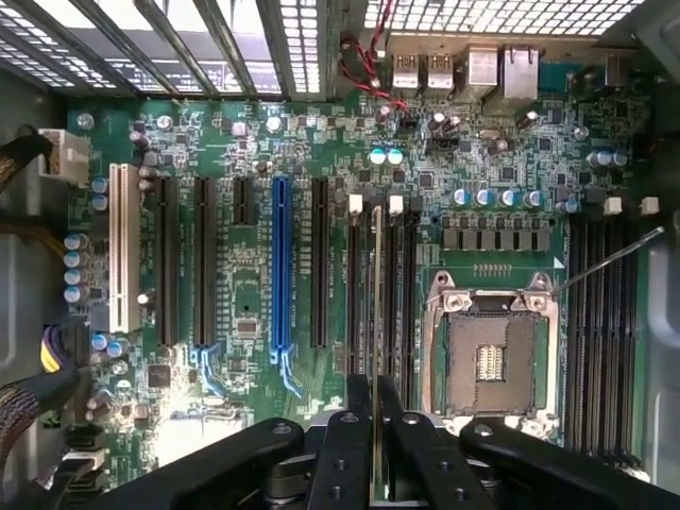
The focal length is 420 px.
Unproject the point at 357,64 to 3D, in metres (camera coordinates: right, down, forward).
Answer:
(0.009, -0.098, 0.209)

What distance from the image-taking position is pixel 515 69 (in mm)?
200

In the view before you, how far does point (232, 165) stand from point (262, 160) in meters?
0.017

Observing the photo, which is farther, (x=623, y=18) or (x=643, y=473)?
(x=643, y=473)

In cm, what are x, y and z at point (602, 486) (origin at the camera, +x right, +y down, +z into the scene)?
(4.9, 4.2, 7.7)

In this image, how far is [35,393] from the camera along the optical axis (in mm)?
158

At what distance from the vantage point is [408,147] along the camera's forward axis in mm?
229

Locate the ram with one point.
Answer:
(377, 308)

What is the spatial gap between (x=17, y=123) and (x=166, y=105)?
0.068 metres

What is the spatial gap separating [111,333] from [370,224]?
15.1 centimetres

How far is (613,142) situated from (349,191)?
153 millimetres

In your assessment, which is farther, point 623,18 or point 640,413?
point 640,413

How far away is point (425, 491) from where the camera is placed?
0.252 feet

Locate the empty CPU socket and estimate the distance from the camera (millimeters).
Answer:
[491, 356], 233 millimeters

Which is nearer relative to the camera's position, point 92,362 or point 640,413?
point 92,362

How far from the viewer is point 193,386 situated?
22.9 centimetres

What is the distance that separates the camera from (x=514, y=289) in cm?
23.1

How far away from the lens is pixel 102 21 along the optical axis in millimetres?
149

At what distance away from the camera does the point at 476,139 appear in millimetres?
230
